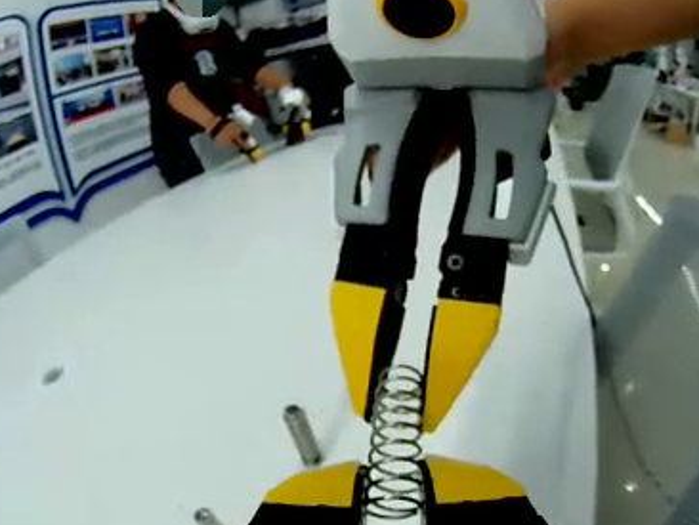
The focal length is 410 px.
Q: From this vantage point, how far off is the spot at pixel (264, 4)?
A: Approximately 302.6 cm.
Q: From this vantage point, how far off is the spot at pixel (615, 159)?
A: Approximately 92.2 cm.
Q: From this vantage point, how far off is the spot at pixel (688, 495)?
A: Approximately 16.3 cm.
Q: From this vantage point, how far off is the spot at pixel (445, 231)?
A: Approximately 60.5 cm.
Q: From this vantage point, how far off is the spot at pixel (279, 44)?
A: Approximately 230.1 cm.
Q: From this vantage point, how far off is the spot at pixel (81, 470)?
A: Approximately 28.3 cm.
